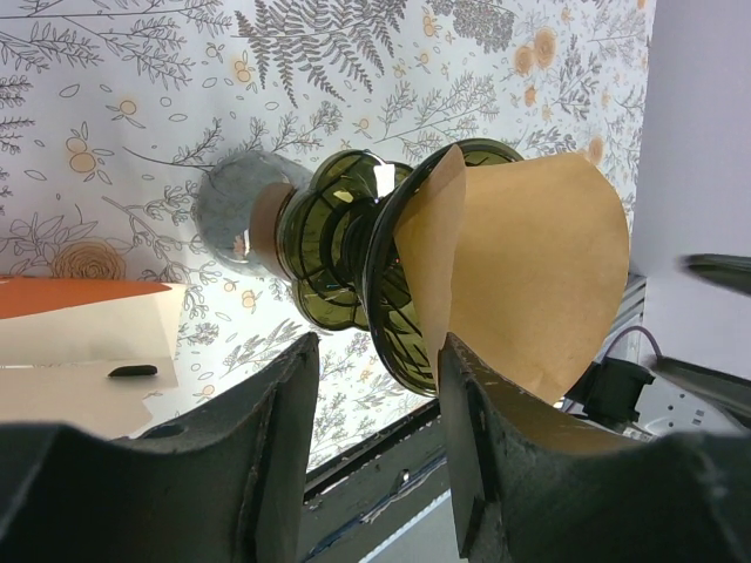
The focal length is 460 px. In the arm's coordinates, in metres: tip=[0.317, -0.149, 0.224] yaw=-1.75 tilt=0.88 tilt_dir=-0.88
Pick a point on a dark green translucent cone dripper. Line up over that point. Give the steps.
Dark green translucent cone dripper: pixel (340, 233)
Going straight down, the gripper lands at: (185, 253)
Offset right in the image ≈ 0.034 m
Offset up in the image ≈ 0.025 m
Image right, in the arm's axes = (cos(yaw), sin(yaw)) = (cos(-1.75), sin(-1.75)) = (-0.178, -0.984)
Image up, in the arm's axes = (-sin(yaw), cos(yaw)) = (0.984, -0.178)
Move = offset right × image right + offset up × image up = 0.034 × (-0.178, -0.984) + 0.025 × (0.984, -0.178) = (0.019, -0.038) m
Target = tip + move = (0.317, -0.149) + (0.019, -0.038) = (0.336, -0.187) m
Length of the move = √(0.019² + (-0.038)²) = 0.042 m
Lined up to begin with (within 0.02 m)? 0.042 ≥ 0.02, so no
